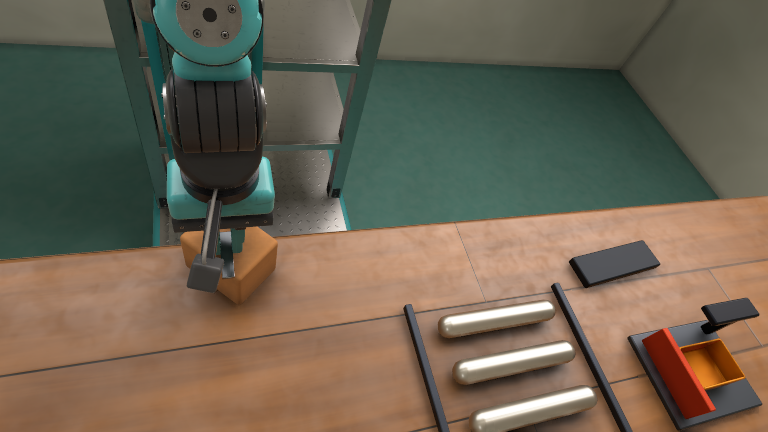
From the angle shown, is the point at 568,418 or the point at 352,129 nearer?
the point at 568,418

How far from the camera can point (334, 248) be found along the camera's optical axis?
645mm

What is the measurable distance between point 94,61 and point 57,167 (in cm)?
53.1

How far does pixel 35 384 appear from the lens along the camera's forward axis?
18.47 inches

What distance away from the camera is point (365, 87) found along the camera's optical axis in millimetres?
1118

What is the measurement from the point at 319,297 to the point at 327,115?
82.1 centimetres

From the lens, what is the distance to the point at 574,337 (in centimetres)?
65.3

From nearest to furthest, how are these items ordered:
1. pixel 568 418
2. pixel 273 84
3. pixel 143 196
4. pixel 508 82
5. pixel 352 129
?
pixel 568 418 → pixel 352 129 → pixel 273 84 → pixel 143 196 → pixel 508 82

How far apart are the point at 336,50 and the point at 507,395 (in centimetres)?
82.7

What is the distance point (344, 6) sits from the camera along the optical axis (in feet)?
3.884

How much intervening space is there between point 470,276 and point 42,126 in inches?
62.16

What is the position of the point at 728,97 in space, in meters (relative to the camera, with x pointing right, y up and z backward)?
(1.582, 0.544, -2.111)

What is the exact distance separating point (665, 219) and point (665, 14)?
207.3cm

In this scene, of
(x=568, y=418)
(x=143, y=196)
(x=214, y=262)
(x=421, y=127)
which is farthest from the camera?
(x=421, y=127)

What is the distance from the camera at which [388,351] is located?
1.893ft

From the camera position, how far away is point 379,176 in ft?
5.761

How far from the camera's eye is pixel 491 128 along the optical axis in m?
2.083

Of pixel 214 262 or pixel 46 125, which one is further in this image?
pixel 46 125

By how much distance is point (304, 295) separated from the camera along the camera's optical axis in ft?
1.949

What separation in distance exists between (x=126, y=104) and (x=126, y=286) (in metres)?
1.377

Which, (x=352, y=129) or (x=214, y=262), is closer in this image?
(x=214, y=262)

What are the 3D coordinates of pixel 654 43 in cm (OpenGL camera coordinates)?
(143.8, 91.7, -244.3)

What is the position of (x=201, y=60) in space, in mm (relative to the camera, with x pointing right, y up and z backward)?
(-125, 107, -316)
